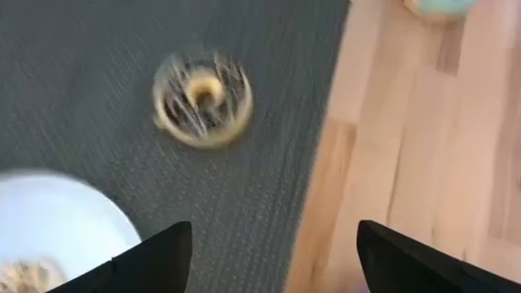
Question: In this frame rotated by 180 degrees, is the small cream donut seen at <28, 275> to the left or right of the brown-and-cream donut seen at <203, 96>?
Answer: right

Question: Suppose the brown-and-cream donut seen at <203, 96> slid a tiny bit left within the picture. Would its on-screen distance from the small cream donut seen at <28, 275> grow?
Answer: no

